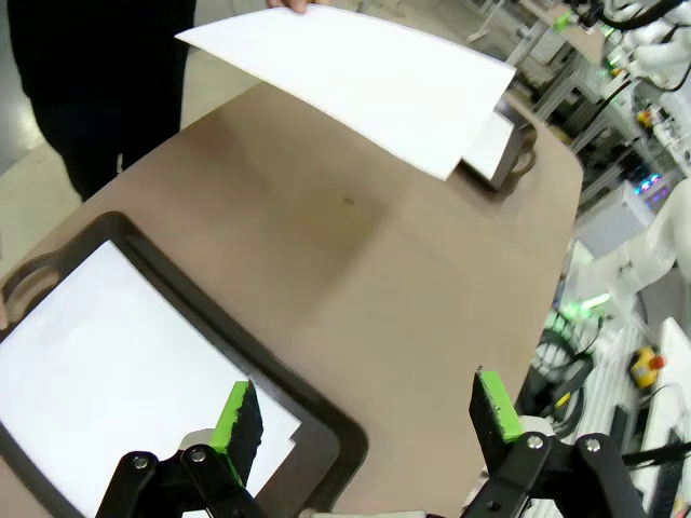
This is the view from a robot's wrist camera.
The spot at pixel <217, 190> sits 18.4 in from the camera.
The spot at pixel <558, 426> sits 27.8 in from the camera.
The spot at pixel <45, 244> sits 13.9 in from the camera.
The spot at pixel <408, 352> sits 18.6 in from the camera.
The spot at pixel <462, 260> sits 22.2 in from the camera.
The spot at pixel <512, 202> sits 26.2 in from the camera.
